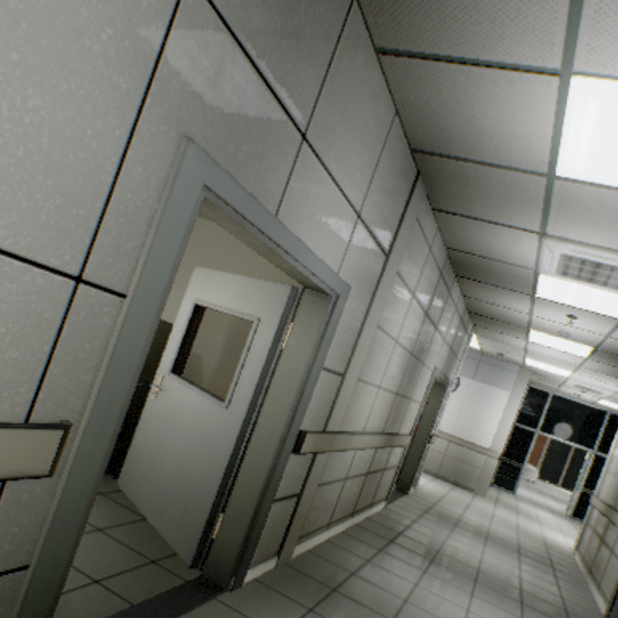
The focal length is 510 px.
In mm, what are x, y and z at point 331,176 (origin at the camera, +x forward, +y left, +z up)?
(2923, -133, 697)

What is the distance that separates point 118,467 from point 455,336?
5.49 meters

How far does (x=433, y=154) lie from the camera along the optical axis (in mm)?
3782

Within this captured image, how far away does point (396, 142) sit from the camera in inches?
142

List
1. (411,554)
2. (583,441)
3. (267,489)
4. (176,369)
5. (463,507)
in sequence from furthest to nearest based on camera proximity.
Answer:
1. (583,441)
2. (463,507)
3. (411,554)
4. (176,369)
5. (267,489)

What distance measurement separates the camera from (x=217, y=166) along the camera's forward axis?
2.04 meters

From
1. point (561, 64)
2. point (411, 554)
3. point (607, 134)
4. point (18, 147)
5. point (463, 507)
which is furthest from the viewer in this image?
point (463, 507)

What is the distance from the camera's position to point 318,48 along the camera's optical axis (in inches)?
98.0

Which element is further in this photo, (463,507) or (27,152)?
(463,507)

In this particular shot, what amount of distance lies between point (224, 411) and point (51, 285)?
216 centimetres

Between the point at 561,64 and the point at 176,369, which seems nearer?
the point at 561,64

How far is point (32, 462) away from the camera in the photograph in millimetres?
1579

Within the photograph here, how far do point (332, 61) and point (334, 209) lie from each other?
748mm

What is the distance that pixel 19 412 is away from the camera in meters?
1.57

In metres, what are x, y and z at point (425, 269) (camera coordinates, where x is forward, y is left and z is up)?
(5.22, -1.19, 0.37)

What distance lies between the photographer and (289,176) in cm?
256

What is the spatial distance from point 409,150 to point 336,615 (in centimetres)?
337

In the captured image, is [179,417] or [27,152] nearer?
[27,152]

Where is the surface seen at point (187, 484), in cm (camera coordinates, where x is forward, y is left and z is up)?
(361, 87, -129)

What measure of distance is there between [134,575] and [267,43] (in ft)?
9.66

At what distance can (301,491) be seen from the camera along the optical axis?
388cm

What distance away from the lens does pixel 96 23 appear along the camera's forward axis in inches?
60.0

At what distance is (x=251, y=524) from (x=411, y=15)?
2.97 m
